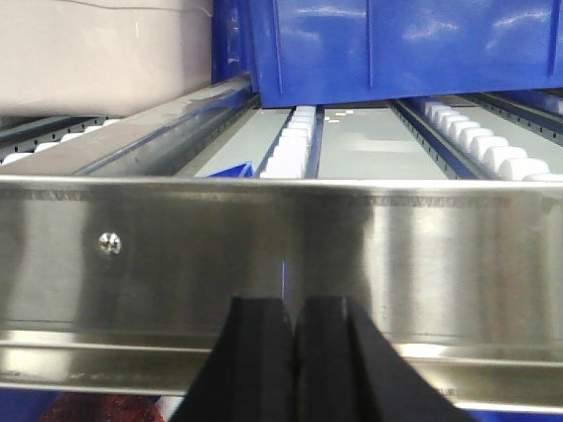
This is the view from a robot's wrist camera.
Taking pixel <352, 317> as the closer one, how much farther is pixel <369, 305>? Reply in plain English.
Answer:
Pixel <369, 305> sits 8.1 centimetres further back.
Let me check the distance from pixel <276, 367> to pixel <369, 305>. Reply in plain English.
Answer:
It comes to 10.5 centimetres.
What's the length of the vector from pixel <352, 317> to pixel <560, 244>? Reply in plain English.
Answer:
The distance is about 10.5 centimetres.
Pixel <418, 121> — depth? Reply in plain English.
Answer:
About 56.0 centimetres.
What is the distance between the camera and pixel <560, 244>? Reply in plain English.
Answer:
Somewhere near 16.8 centimetres.
